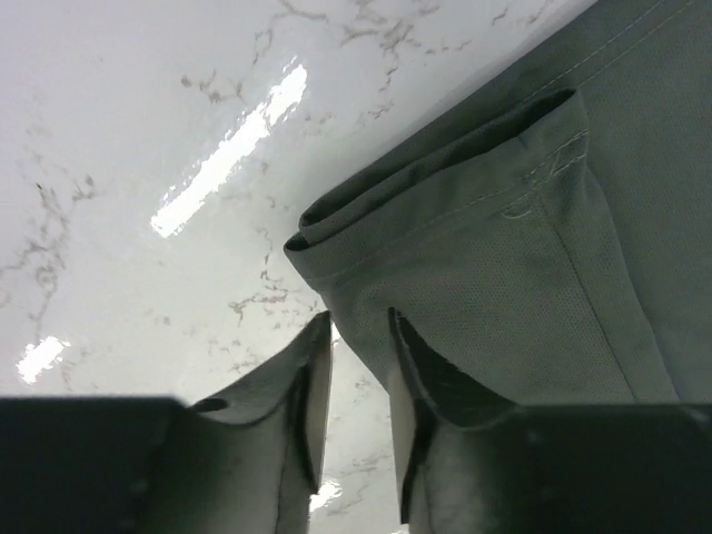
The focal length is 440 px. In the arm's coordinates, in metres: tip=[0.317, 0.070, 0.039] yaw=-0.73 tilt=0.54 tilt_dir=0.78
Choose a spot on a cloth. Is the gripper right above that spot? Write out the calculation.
Cloth: at (535, 228)
Where the gripper would land: (355, 291)
Gap right in the image ≈ 0.072 m
Gap up in the image ≈ 0.024 m
Image right, in the arm's axes = (cos(yaw), sin(yaw)) = (cos(-0.73), sin(-0.73)) = (0.745, -0.667)
Image up, in the arm's axes = (-sin(yaw), cos(yaw)) = (0.667, 0.745)
Move = gap right · image right + gap up · image up = 0.072 · (0.745, -0.667) + 0.024 · (0.667, 0.745) = (0.070, -0.030) m
Goal = tip + move = (0.317, 0.070) + (0.070, -0.030) = (0.387, 0.040) m
Distance to move = √(0.070² + (-0.030)²) = 0.076 m
Lined up (within 0.02 m)? 0.076 ≥ 0.02, so no
